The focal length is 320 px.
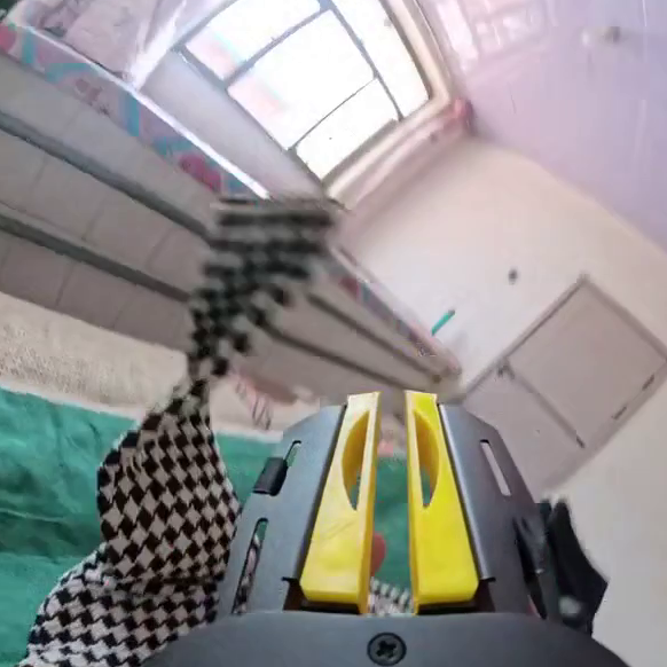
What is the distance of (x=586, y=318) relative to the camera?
6.545ft

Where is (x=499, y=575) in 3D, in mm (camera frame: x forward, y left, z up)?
(49, -34, -51)

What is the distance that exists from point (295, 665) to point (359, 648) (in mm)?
12

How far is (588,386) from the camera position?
1.841 m

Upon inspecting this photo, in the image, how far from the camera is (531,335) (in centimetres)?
221.2

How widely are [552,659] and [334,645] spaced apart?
0.128 feet

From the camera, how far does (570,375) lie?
6.383 ft

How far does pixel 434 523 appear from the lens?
6.5cm

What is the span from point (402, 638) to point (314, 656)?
0.62 inches

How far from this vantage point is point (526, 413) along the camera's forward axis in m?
2.060

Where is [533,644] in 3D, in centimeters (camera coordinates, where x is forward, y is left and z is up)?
(2.9, -3.2, -5.1)

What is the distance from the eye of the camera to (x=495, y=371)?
7.528ft

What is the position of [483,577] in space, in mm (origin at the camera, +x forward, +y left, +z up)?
(50, -30, -51)

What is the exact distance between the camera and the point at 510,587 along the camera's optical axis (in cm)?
4.6

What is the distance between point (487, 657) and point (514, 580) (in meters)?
0.022

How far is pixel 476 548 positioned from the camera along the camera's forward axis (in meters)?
0.056
